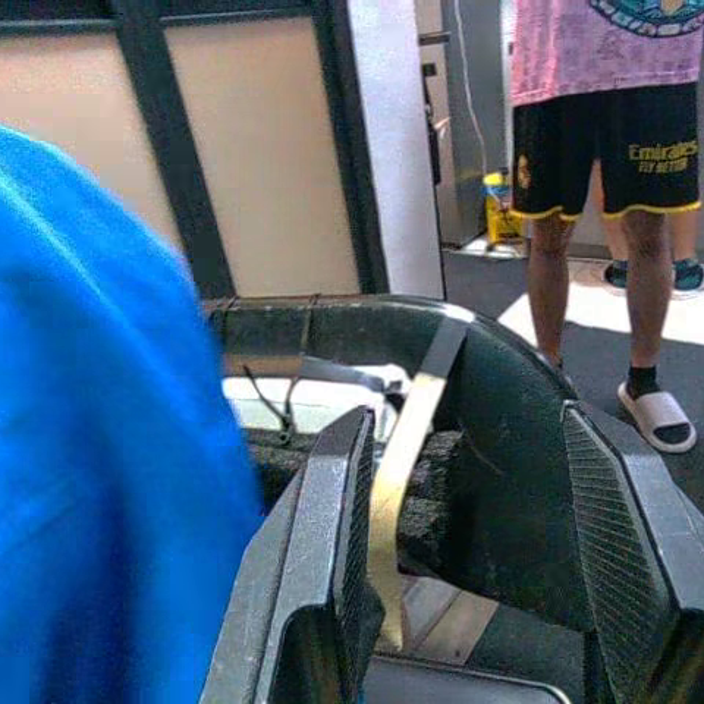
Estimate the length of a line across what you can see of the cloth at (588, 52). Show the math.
True size ≈ 30.2 cm
Opposite edges: (514, 52), (700, 52)
Apparent size = 700 − 514 = 186 px
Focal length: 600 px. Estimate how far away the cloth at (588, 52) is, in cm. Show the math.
Depth = focal length × true size ÷ apparent size = 600 × 30.2 ÷ 186 = 97.4 cm
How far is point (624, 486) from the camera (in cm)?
8.4
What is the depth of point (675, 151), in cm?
102.4
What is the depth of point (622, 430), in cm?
9.7
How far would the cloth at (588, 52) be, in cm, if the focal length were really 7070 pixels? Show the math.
Depth = focal length × true size ÷ apparent size = 7070 × 30.2 ÷ 186 = 1147.9 cm
